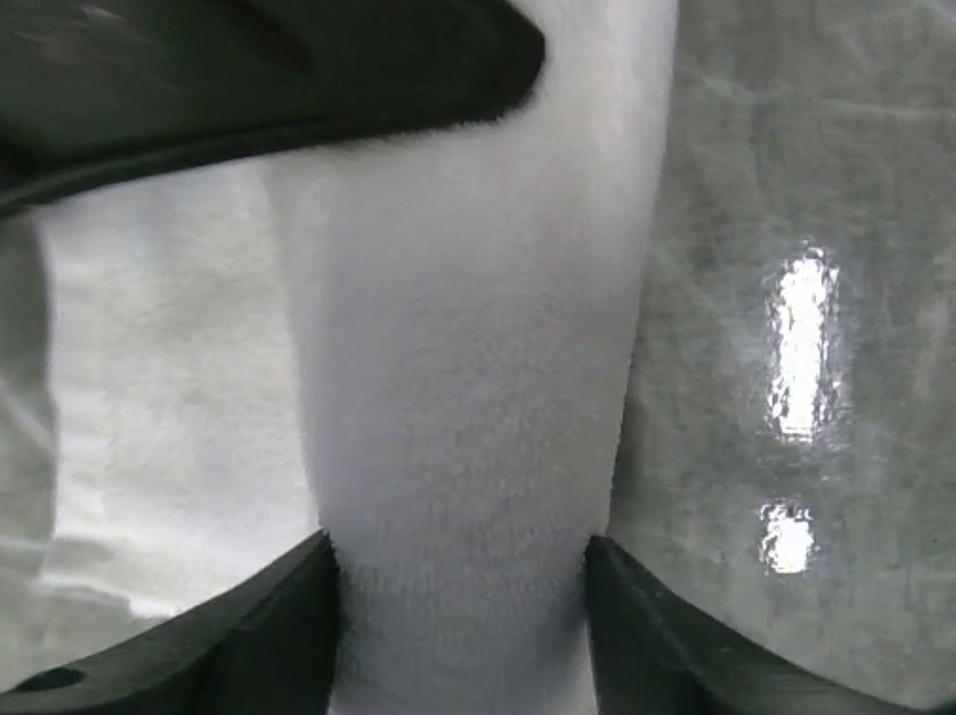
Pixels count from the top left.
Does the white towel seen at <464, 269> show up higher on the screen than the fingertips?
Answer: Yes.
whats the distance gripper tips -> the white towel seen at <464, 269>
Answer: Looks like 5.5 cm.
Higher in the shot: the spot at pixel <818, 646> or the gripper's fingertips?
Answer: In the shot, the gripper's fingertips appear higher than the spot at pixel <818, 646>.
